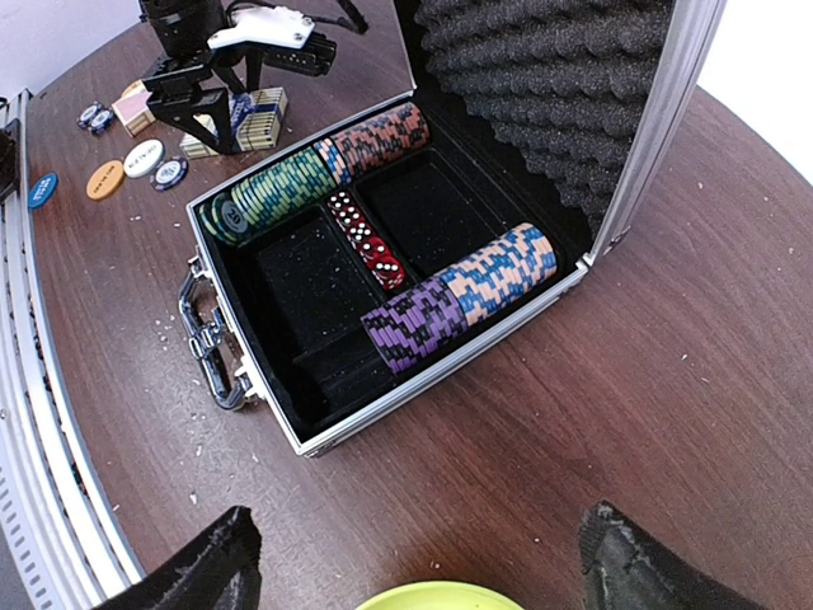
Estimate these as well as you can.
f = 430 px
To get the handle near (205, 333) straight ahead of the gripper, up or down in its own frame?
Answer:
down
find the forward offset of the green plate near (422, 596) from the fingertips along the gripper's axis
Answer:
~4.8 cm
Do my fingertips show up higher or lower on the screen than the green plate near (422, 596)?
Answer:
higher
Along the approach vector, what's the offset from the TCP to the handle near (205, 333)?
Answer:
~17.0 cm
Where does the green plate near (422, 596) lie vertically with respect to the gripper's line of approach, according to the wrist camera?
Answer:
12.8 cm down
